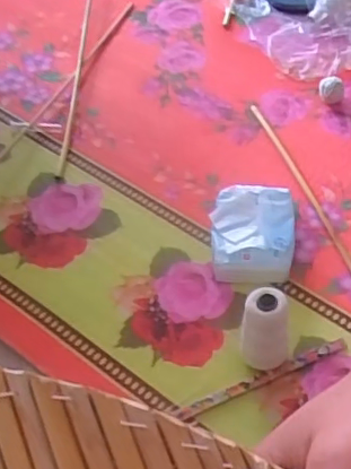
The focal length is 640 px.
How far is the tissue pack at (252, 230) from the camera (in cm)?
88.4
